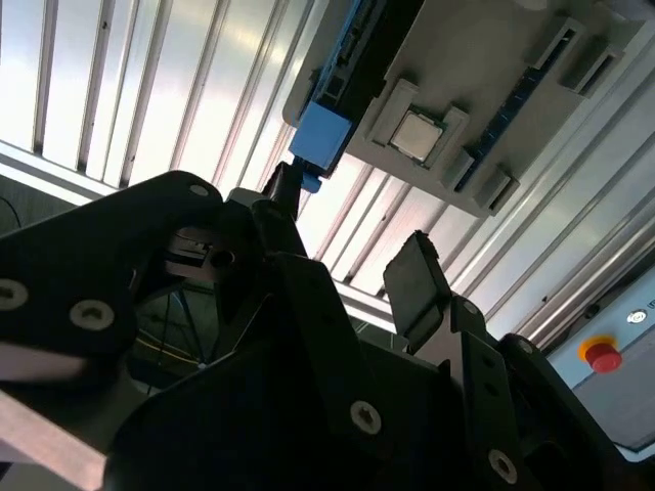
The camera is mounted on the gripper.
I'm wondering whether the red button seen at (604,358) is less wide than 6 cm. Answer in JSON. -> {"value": true}
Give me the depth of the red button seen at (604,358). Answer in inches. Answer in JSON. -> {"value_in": 15.4}
